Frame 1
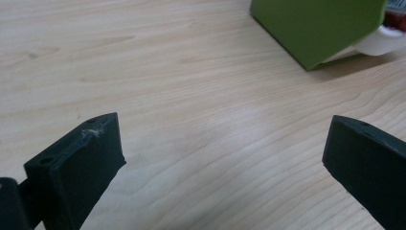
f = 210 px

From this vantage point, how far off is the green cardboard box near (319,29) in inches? Somewhere near 7.3 inches.
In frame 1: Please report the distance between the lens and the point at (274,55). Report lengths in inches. Estimated at 8.8 inches.
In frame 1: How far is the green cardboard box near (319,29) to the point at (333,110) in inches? approx 2.9 inches
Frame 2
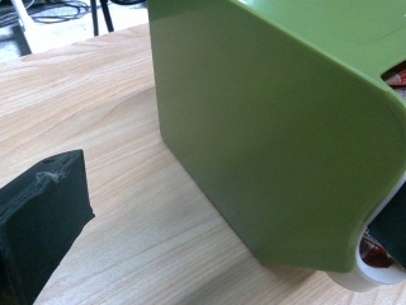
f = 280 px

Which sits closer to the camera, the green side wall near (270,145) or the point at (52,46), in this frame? The green side wall near (270,145) is in front.
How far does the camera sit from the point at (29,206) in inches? Depth: 2.5 inches.
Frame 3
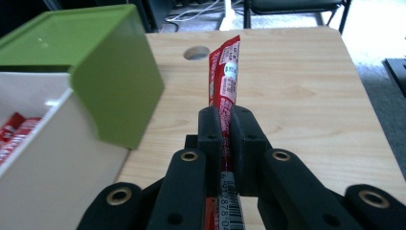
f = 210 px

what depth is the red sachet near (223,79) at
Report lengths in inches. Roughly 5.2 inches from the viewpoint.
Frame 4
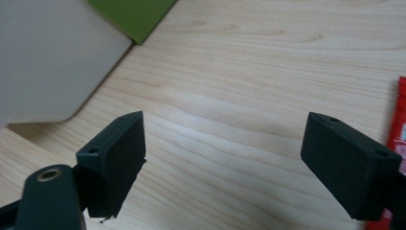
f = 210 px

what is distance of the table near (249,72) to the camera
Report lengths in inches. Its depth is about 7.1 inches.
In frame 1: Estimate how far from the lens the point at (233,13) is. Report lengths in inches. I'd estimate 10.6 inches.
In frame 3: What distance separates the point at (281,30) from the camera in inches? 15.8 inches, roughly.
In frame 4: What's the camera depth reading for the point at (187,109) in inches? 6.6 inches or so.
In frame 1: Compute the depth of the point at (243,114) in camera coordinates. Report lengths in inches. It's 6.8 inches away.
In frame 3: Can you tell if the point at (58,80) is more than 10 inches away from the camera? No
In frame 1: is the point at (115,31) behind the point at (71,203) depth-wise Yes
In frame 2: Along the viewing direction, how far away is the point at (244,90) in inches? It's about 4.2 inches away.
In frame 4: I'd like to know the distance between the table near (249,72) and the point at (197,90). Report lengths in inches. Looks like 1.9 inches.
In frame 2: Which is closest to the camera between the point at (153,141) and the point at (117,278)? The point at (117,278) is closer.
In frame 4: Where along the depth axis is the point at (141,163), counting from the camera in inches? It's about 3.5 inches away.
